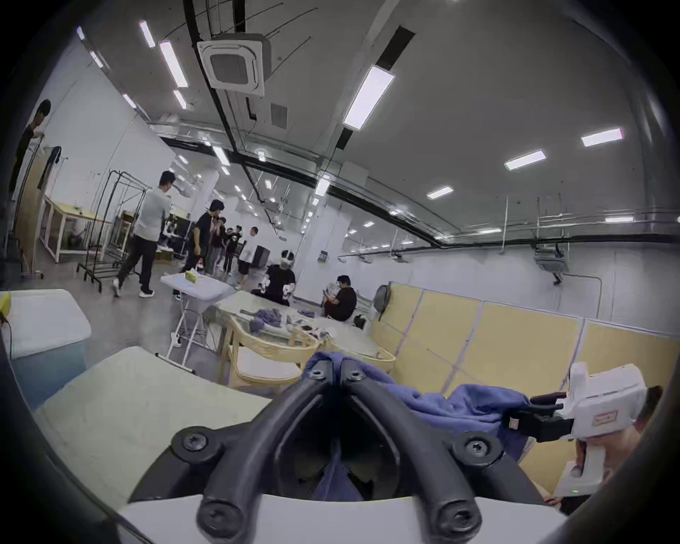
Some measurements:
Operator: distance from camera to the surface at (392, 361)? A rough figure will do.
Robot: approximately 1.4 m
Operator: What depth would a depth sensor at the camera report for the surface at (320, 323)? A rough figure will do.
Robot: approximately 2.6 m
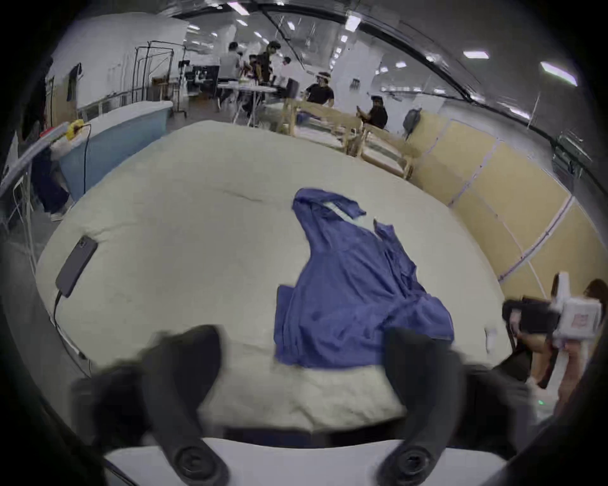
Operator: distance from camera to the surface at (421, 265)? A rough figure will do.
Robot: approximately 0.5 m
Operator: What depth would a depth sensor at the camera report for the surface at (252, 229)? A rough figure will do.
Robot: approximately 0.4 m
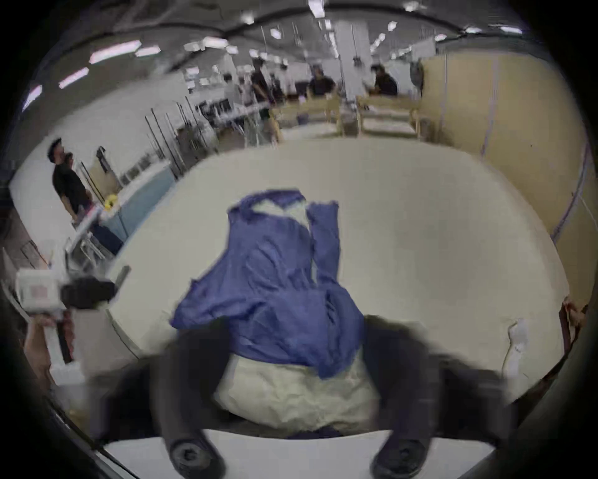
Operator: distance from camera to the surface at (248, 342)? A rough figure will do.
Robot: approximately 0.3 m
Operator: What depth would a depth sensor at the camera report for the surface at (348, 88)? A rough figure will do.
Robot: approximately 4.4 m
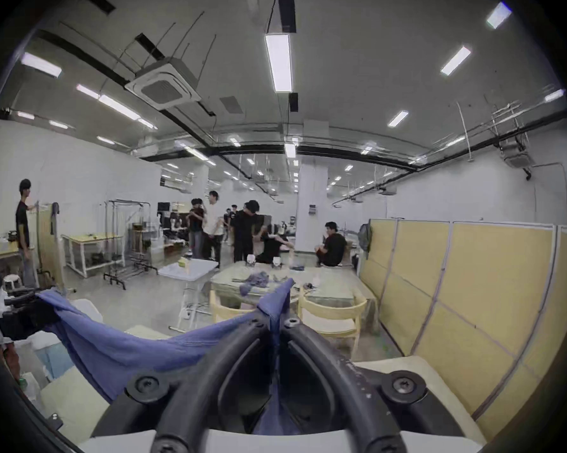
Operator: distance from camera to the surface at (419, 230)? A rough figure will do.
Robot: approximately 1.6 m
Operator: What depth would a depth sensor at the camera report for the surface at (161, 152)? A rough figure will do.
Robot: approximately 6.7 m
